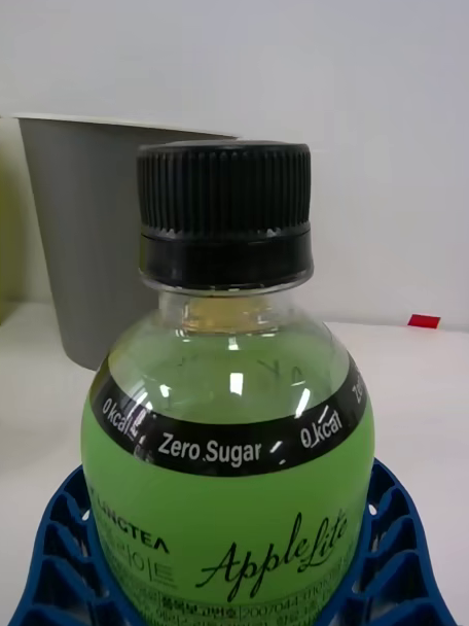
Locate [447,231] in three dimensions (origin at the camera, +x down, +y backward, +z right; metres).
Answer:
(-0.107, -0.527, 0.279)

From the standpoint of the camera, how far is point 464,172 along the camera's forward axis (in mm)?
496

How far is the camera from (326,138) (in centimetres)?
47.1

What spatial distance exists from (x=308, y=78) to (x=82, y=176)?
0.937 feet

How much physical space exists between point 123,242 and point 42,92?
238mm

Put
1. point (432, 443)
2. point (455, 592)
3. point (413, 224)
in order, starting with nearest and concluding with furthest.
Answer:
point (455, 592) → point (432, 443) → point (413, 224)

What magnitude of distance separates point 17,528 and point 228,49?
46.8 centimetres

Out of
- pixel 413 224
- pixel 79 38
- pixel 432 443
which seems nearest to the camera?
pixel 432 443

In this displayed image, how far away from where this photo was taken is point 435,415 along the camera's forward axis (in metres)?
0.381

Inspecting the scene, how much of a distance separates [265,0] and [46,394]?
0.446m

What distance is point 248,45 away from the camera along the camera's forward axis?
1.400 ft

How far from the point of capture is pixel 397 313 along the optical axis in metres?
0.575

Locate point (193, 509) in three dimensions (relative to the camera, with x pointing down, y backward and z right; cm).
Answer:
(5.4, -11.0, -1.1)

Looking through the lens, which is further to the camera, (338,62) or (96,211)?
(338,62)

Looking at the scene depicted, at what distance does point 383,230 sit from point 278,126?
18.8cm

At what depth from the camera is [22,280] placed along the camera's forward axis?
52.5 cm

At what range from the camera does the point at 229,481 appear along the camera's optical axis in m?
0.109

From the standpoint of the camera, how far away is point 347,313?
0.571 metres

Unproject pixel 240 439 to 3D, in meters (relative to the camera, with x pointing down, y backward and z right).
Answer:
(0.035, -0.111, 0.002)

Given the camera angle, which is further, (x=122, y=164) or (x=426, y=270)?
(x=426, y=270)

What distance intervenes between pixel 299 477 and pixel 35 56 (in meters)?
0.497

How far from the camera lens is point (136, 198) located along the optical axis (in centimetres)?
31.9
